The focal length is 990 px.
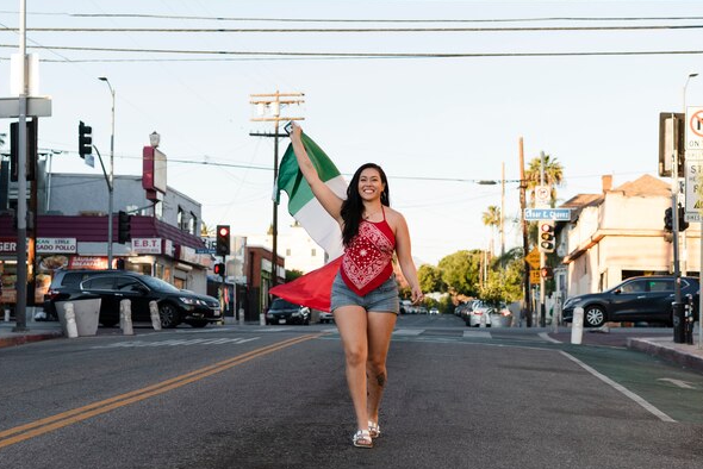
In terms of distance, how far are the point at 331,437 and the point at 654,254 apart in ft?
139

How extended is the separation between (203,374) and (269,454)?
16.9 feet

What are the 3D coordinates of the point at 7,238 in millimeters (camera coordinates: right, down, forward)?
(-17372, 211, 49961)

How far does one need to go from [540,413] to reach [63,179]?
161 feet

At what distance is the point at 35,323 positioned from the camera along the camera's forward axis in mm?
34302

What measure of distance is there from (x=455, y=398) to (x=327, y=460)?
351 cm

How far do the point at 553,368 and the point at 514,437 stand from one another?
21.9ft

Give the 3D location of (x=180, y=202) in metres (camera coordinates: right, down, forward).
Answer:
(-10.36, -1.91, 59.85)

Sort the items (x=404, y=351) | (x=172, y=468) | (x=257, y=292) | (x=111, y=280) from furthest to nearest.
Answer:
1. (x=257, y=292)
2. (x=111, y=280)
3. (x=404, y=351)
4. (x=172, y=468)

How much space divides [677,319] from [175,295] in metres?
14.6

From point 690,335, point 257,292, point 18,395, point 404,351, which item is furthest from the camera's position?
point 257,292

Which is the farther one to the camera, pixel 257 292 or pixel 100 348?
pixel 257 292

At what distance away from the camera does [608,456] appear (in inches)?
264

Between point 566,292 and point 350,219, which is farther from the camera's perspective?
point 566,292

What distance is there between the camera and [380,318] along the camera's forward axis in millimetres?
6618

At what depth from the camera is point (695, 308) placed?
102ft

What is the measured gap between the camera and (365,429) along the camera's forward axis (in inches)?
258

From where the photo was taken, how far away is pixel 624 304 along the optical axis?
3081 centimetres

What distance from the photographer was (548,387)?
1105 centimetres

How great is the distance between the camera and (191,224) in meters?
63.7

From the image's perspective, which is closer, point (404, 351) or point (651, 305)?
point (404, 351)

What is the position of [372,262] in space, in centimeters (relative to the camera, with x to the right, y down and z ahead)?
(14, 19, 662)

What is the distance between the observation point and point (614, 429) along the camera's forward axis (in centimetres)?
808
